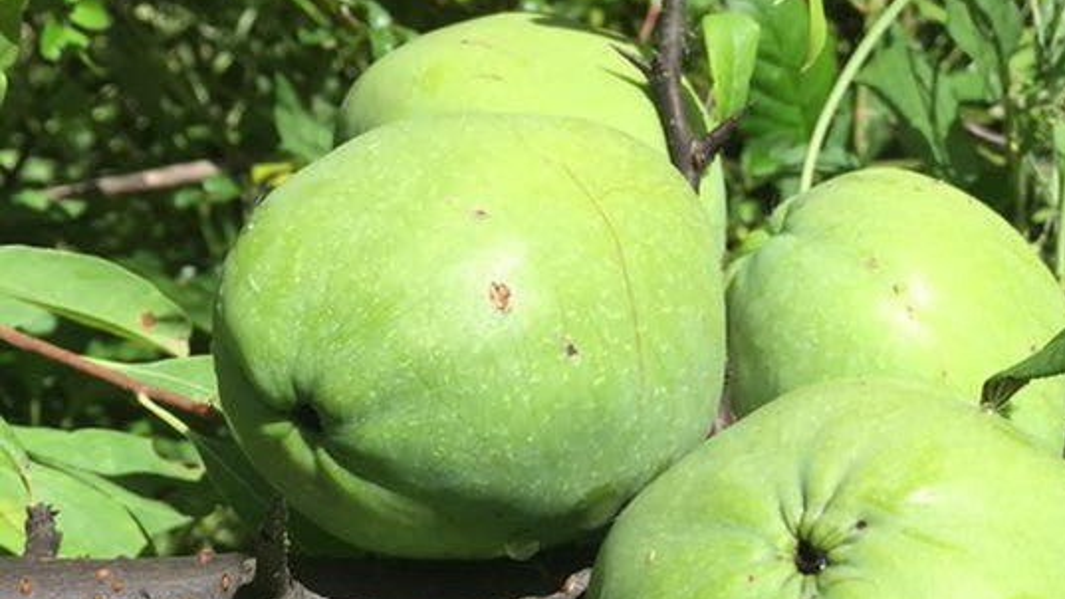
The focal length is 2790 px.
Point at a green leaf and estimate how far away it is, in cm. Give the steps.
Location: (102, 453)
Opposite edges: (16, 437), (201, 469)
Apparent size = √((201 − 16)² + (469 − 437)²) = 188 px
True size ≈ 3.0 cm
Distance = focal length × true size ÷ apparent size = 2790 × 3.0 ÷ 188 = 44.5 cm
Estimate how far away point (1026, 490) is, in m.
0.330
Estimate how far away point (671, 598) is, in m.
0.327
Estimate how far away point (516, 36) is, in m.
0.404
